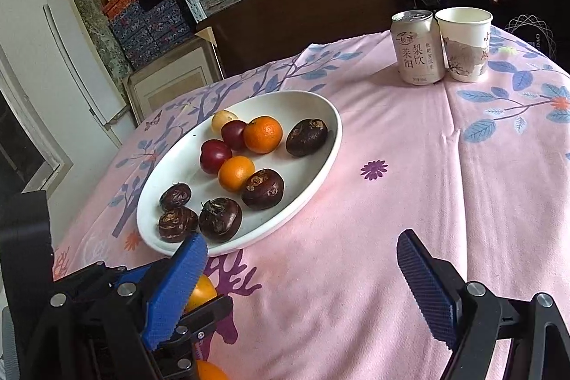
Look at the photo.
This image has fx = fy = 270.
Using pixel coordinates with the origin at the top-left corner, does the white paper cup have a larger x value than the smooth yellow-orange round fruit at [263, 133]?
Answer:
Yes
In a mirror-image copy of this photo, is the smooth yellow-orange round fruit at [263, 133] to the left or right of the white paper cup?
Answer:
Right
